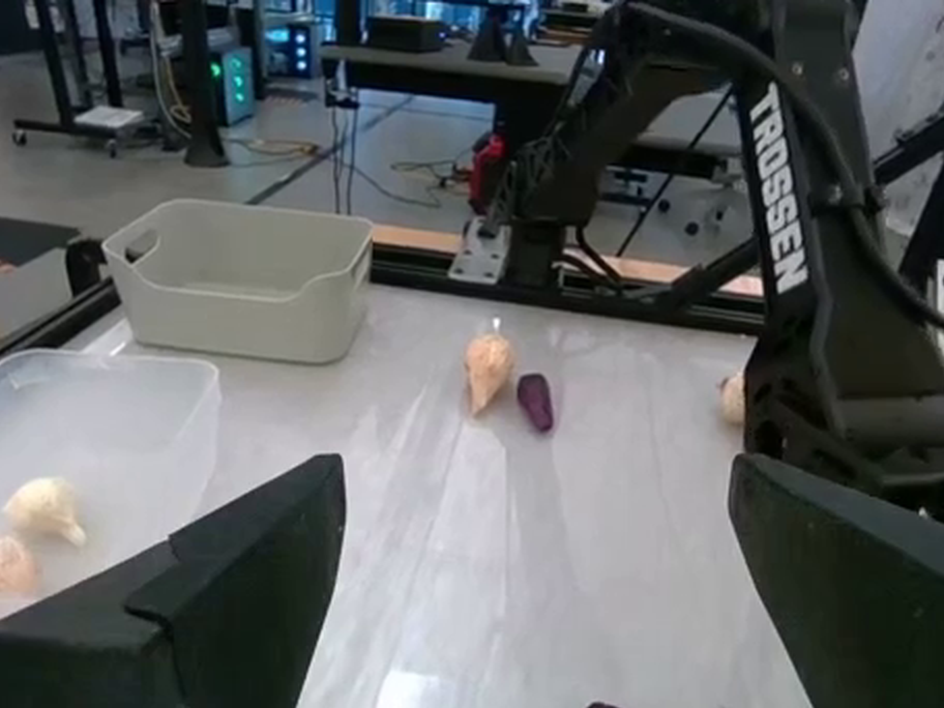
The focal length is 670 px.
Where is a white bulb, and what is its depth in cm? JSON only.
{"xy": [42, 506], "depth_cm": 35.4}
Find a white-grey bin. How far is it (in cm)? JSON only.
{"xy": [234, 251], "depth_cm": 62.8}
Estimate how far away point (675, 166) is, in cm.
123.0
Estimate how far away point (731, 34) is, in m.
0.303
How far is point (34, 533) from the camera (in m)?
0.364
